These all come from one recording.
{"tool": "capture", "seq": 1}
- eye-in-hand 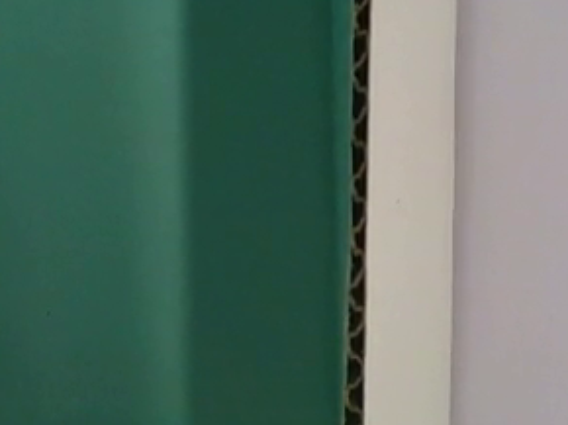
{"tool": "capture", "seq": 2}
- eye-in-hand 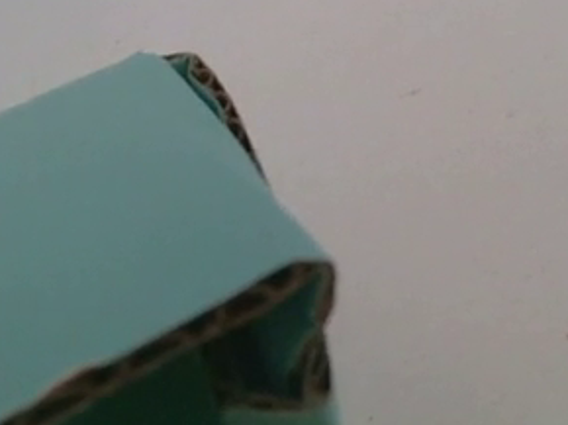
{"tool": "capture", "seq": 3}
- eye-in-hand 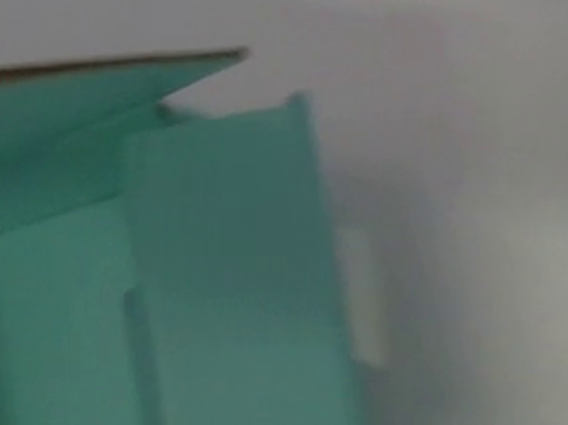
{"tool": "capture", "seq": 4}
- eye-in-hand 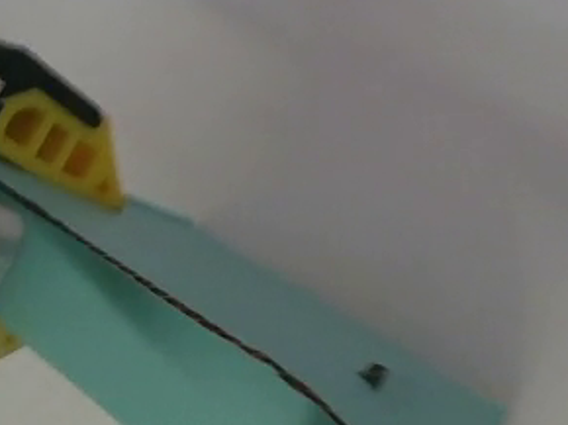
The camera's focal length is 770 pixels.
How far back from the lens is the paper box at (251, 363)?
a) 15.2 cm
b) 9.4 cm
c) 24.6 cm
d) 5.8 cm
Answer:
a) 15.2 cm
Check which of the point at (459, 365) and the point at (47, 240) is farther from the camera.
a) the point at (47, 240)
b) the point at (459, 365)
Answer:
b) the point at (459, 365)
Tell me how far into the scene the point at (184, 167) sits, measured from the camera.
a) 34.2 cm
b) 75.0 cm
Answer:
a) 34.2 cm
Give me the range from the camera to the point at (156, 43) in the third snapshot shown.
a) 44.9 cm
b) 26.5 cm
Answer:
b) 26.5 cm
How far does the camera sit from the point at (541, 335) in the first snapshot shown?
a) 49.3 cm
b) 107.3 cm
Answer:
a) 49.3 cm
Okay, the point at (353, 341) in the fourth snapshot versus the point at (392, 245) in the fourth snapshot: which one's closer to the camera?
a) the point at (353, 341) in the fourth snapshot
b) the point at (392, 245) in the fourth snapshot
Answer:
a) the point at (353, 341) in the fourth snapshot
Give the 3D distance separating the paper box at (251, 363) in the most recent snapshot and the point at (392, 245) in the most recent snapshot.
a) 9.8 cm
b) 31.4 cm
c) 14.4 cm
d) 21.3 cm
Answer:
c) 14.4 cm
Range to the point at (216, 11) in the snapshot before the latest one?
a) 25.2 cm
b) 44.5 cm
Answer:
a) 25.2 cm
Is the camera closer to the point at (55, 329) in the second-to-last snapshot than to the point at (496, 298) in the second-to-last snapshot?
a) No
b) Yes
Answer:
a) No
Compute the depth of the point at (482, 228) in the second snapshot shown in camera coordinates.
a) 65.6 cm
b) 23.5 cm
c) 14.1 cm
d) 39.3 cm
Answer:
c) 14.1 cm
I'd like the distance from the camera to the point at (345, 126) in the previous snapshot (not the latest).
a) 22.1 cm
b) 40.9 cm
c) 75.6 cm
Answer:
a) 22.1 cm
